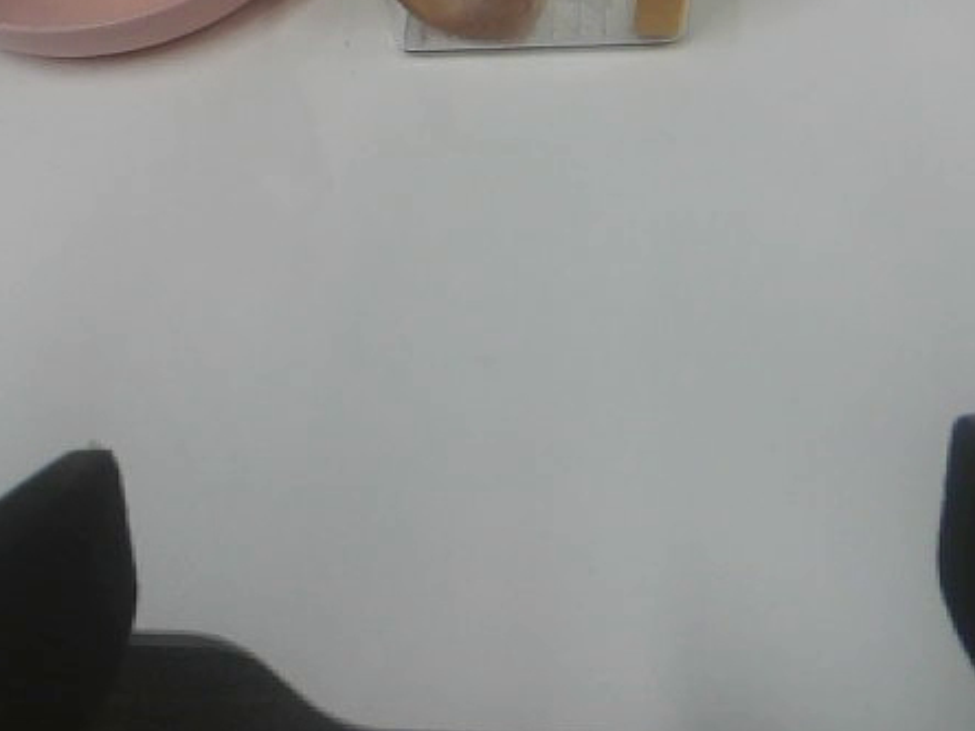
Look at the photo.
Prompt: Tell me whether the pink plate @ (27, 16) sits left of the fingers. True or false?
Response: true

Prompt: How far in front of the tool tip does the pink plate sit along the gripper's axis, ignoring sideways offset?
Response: 39.0 cm

